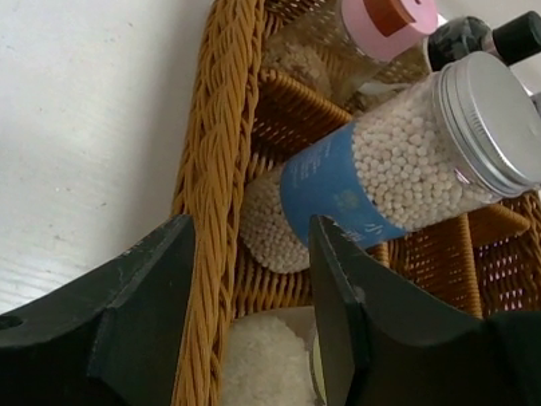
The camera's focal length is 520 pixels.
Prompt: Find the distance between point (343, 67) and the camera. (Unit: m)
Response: 0.305

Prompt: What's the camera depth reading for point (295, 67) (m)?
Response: 0.320

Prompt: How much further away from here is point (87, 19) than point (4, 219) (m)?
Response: 0.059

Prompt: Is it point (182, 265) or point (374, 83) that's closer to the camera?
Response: point (182, 265)

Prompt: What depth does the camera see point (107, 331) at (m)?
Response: 0.072

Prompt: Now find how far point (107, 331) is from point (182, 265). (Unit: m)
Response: 0.057

